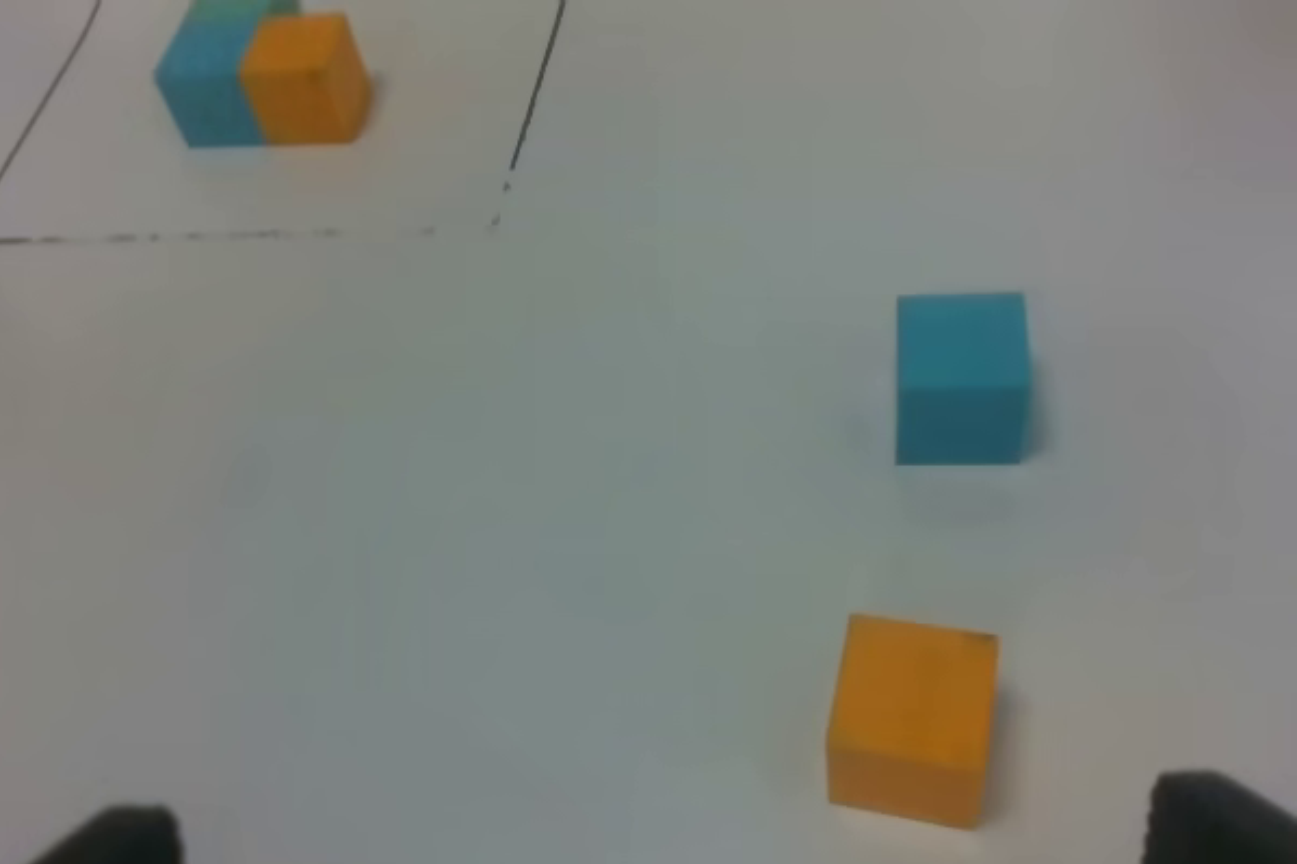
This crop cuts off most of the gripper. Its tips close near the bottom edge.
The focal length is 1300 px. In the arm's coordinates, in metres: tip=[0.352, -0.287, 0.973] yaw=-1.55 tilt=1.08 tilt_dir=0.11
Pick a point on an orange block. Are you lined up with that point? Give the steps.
Orange block: pixel (910, 730)
Where the gripper would land if lowered straight down: below the picture
Gap right in the picture ≈ 0.045 m
Gap up in the picture ≈ 0.122 m
Picture right, in the arm's axes = (cos(yaw), sin(yaw)) = (cos(-1.55), sin(-1.55)) = (0.021, -1.000)
Picture up, in the arm's axes = (-sin(yaw), cos(yaw)) = (1.000, 0.021)
Move = gap right × picture right + gap up × picture up = 0.045 × (0.021, -1.000) + 0.122 × (1.000, 0.021) = (0.123, -0.042) m
New position = tip + move = (0.352, -0.287) + (0.123, -0.042) = (0.475, -0.329) m
Length of the move = √(0.123² + (-0.042)²) = 0.130 m
Lined up (within 0.02 m)? 0.130 ≥ 0.02, so no
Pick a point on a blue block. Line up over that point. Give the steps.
Blue block: pixel (962, 345)
Where the gripper would land if lowered straight down: below the picture
Gap right in the picture ≈ 0.081 m
Gap up in the picture ≈ 0.254 m
Picture right, in the arm's axes = (cos(yaw), sin(yaw)) = (cos(-1.55), sin(-1.55)) = (0.021, -1.000)
Picture up, in the arm's axes = (-sin(yaw), cos(yaw)) = (1.000, 0.021)
Move = gap right × picture right + gap up × picture up = 0.081 × (0.021, -1.000) + 0.254 × (1.000, 0.021) = (0.256, -0.076) m
New position = tip + move = (0.352, -0.287) + (0.256, -0.076) = (0.608, -0.363) m
Length of the move = √(0.256² + (-0.076)²) = 0.267 m
Already lined up (within 0.02 m)? 0.267 ≥ 0.02, so no
